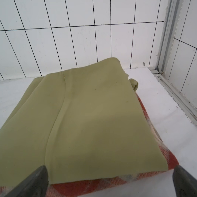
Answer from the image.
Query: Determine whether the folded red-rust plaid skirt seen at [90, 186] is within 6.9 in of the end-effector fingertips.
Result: yes
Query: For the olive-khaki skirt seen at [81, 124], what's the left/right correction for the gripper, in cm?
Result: It's 4.0 cm left.
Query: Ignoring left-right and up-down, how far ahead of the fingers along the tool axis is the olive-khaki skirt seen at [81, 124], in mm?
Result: The olive-khaki skirt seen at [81, 124]: 73 mm.
